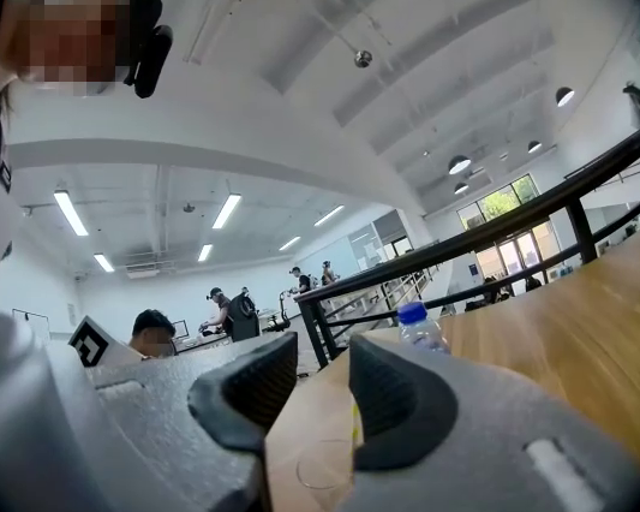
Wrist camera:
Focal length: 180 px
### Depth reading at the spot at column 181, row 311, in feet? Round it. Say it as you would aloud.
sixteen feet

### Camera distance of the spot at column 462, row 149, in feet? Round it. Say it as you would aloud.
fifteen feet

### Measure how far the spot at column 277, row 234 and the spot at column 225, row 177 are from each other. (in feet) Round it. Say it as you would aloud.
eleven feet

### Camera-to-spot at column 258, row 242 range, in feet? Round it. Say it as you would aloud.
twenty-one feet

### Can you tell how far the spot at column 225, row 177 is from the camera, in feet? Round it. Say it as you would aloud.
eleven feet

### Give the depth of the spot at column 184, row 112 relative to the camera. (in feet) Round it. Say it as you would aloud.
three feet

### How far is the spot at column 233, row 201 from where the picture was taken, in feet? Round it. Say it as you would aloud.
ten feet

